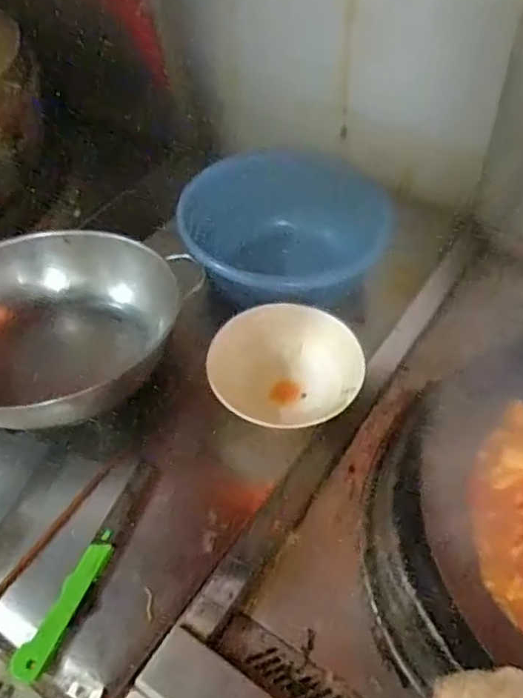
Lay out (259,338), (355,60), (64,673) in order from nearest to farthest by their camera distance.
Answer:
(64,673)
(259,338)
(355,60)

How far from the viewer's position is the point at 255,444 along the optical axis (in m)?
0.793

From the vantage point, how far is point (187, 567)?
722 mm

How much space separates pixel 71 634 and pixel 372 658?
1.158 feet

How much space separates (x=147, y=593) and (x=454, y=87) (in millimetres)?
1104

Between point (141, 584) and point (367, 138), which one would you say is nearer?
point (141, 584)

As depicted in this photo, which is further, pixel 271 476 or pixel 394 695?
pixel 271 476

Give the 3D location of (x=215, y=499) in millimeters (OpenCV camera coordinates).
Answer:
(-59, 196, 764)

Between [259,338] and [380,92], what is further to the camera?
[380,92]

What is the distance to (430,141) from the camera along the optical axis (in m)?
1.260

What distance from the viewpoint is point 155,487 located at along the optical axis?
0.770 m

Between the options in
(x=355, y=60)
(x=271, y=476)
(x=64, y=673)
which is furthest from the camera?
(x=355, y=60)

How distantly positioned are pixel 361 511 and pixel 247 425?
0.196m

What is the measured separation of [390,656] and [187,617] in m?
0.245

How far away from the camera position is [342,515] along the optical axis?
2.608 ft

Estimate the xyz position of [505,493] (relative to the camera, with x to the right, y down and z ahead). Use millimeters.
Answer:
(283, 168, 671)

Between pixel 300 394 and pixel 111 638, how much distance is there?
0.394m

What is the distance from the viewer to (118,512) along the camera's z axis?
757 millimetres

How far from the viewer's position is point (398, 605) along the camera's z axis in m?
0.705

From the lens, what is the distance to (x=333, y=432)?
831mm

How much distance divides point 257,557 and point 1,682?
1.012m

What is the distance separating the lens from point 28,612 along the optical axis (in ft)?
2.457

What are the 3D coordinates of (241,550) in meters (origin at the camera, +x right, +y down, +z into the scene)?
(-0.025, 0.258, 0.749)
